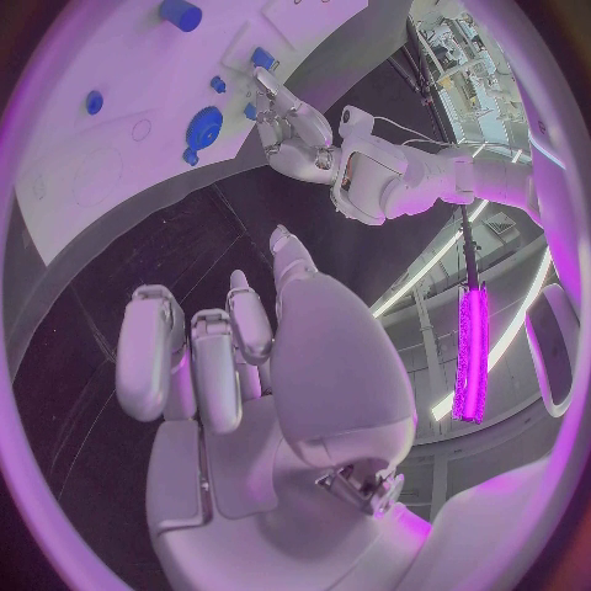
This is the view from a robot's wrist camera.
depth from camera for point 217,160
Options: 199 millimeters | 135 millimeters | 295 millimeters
295 millimeters
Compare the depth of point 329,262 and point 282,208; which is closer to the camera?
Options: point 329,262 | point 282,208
point 282,208
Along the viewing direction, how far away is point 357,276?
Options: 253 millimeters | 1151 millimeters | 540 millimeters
1151 millimeters
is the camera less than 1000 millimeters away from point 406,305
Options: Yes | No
No
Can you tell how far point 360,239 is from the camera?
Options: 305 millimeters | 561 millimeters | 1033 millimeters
1033 millimeters
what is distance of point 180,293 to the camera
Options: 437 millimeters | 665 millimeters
665 millimeters
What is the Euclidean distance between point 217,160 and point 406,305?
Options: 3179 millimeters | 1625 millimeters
3179 millimeters
